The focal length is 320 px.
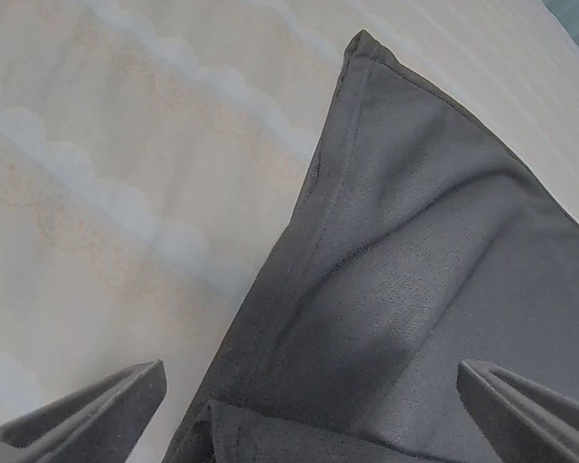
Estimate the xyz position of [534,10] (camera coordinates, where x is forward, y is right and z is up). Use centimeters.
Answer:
(58.4, 64.4, 58.1)

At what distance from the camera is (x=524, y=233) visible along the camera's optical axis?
0.672ft

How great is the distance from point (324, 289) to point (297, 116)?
3.49 inches

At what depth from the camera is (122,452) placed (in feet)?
0.226

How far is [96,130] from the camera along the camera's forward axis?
11.7cm

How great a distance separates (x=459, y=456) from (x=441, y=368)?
0.171 feet

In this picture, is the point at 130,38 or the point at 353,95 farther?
the point at 353,95

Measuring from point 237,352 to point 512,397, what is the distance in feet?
0.293

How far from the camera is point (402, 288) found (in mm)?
145

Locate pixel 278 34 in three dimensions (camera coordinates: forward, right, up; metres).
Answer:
(0.172, -0.008, 0.118)

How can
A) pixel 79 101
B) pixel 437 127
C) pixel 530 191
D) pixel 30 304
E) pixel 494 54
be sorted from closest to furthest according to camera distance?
pixel 30 304 < pixel 79 101 < pixel 437 127 < pixel 530 191 < pixel 494 54

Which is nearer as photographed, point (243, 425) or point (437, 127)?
point (243, 425)

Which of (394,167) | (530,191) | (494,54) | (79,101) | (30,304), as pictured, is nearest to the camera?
(30,304)

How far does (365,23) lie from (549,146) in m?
0.269

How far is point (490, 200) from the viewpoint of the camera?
0.193 meters

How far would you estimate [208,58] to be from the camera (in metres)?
0.148

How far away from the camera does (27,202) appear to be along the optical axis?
100mm

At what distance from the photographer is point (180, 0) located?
0.151m

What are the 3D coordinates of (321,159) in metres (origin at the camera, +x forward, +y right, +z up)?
(0.152, 0.015, 0.035)

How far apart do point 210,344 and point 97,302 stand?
0.043 m

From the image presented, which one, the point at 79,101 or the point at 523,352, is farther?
the point at 523,352

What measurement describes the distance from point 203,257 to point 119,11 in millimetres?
138

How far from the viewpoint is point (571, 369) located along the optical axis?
0.192 metres
